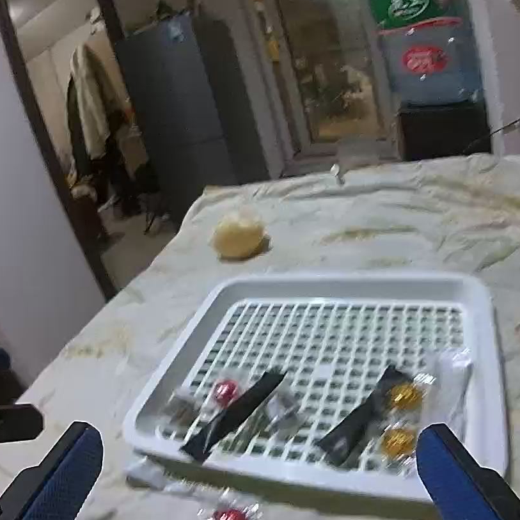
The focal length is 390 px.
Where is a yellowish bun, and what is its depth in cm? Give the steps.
Location: (238, 235)
Edge pixels: (213, 247), (262, 223)
Size in the image = √((262 - 213)² + (247 - 223)²) = 55 px
True size ≈ 8.4 cm
Distance from the camera = focal length · true size / size in the image = 390 · 8.4 / 55 = 59.6 cm
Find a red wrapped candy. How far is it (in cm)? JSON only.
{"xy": [225, 393], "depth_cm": 34.6}
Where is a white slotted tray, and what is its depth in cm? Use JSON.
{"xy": [489, 336], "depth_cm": 30.7}
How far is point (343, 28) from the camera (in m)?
2.088
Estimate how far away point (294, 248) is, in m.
0.591
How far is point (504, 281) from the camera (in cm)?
39.5
